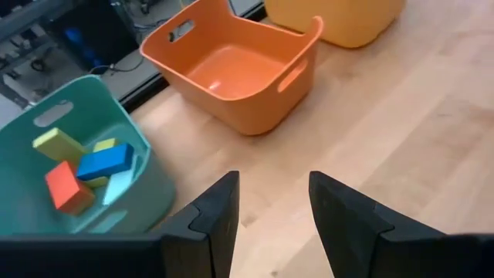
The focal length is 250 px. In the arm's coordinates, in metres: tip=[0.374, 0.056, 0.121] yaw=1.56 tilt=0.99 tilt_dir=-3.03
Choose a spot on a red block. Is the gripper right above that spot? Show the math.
Red block: at (72, 197)
Where the gripper would land: (288, 252)
Error right in the image ≈ -0.224 m
Error up in the image ≈ 0.059 m
Image right, in the arm's axes = (cos(yaw), sin(yaw)) = (cos(1.56), sin(1.56)) = (0.011, 1.000)
Image up, in the arm's axes = (-sin(yaw), cos(yaw)) = (-1.000, 0.011)
Move = error right × image right + error up × image up = -0.224 × (0.011, 1.000) + 0.059 × (-1.000, 0.011) = (-0.061, -0.223) m
Target = tip + move = (0.374, 0.056) + (-0.061, -0.223) = (0.313, -0.167) m
Length of the move = √((-0.061)² + (-0.223)²) = 0.231 m
Lined up (within 0.02 m)? 0.231 ≥ 0.02, so no
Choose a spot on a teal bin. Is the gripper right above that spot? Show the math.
Teal bin: at (81, 110)
Where the gripper would land: (288, 252)
Error right in the image ≈ -0.253 m
Error up in the image ≈ 0.175 m
Image right, in the arm's axes = (cos(yaw), sin(yaw)) = (cos(1.56), sin(1.56)) = (0.011, 1.000)
Image up, in the arm's axes = (-sin(yaw), cos(yaw)) = (-1.000, 0.011)
Move = error right × image right + error up × image up = -0.253 × (0.011, 1.000) + 0.175 × (-1.000, 0.011) = (-0.178, -0.251) m
Target = tip + move = (0.374, 0.056) + (-0.178, -0.251) = (0.196, -0.195) m
Length of the move = √((-0.178)² + (-0.251)²) = 0.308 m
Lined up (within 0.02 m)? 0.308 ≥ 0.02, so no
